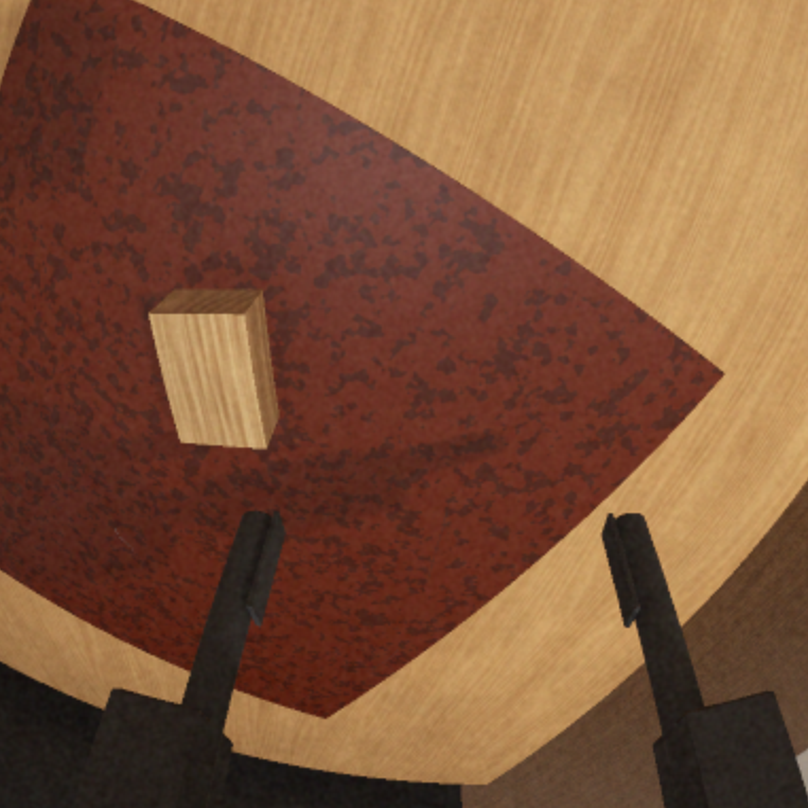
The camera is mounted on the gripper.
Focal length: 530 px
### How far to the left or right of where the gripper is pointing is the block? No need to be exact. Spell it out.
Left sixty-three millimetres

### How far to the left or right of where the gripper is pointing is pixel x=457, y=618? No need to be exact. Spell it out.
Right five millimetres

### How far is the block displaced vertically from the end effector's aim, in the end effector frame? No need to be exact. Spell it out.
Up thirty-one millimetres

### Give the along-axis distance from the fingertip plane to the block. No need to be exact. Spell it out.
Twenty-eight millimetres

